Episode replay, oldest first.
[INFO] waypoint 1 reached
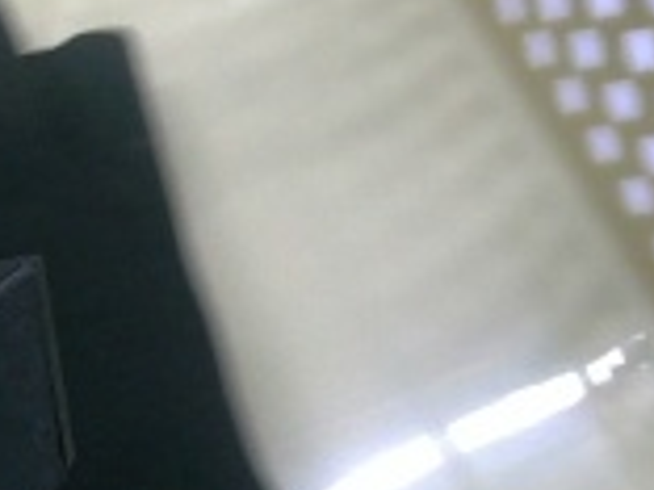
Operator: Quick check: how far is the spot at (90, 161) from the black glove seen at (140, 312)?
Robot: 37 mm
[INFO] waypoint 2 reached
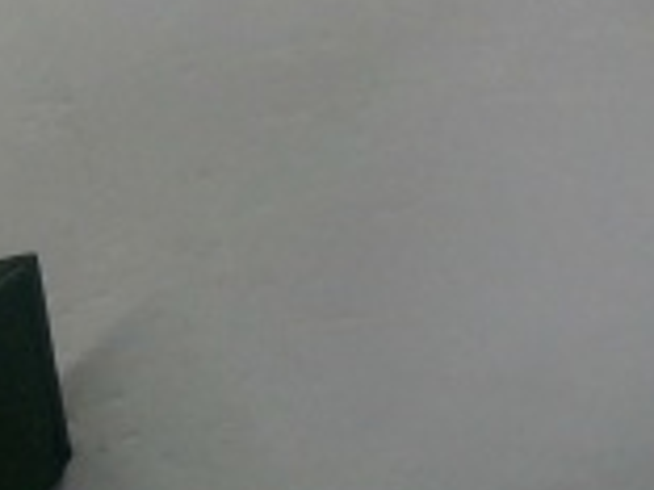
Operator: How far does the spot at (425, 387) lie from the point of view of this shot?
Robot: 98 mm
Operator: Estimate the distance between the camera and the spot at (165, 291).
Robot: 106 mm
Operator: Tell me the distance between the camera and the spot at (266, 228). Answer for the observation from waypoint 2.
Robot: 109 mm
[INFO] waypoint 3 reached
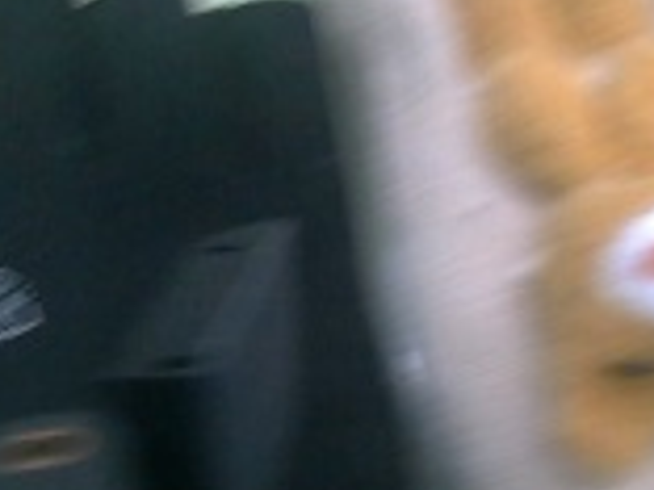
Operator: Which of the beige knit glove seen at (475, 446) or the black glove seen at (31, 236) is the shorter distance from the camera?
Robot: the beige knit glove
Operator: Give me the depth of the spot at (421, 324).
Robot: 154 mm
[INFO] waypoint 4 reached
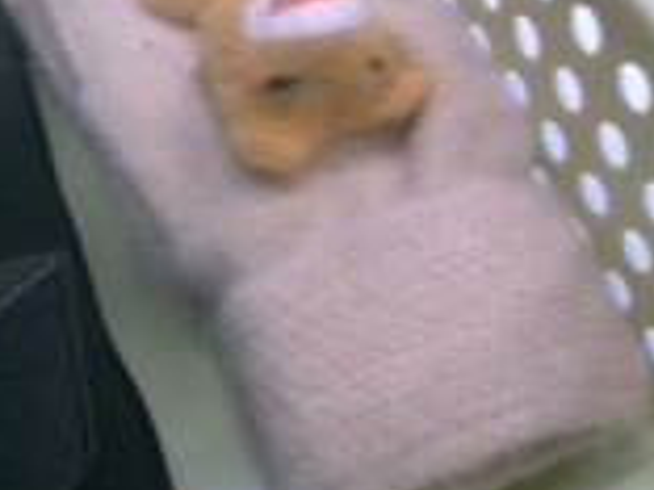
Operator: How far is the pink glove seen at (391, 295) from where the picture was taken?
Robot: 164 mm
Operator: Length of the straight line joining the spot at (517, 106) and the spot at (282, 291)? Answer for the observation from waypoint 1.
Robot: 76 mm
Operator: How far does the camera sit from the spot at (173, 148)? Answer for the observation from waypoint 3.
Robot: 167 mm
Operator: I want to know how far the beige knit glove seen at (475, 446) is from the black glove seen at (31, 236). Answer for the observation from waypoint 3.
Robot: 85 mm
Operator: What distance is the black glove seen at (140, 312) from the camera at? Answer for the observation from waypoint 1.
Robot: 175 mm
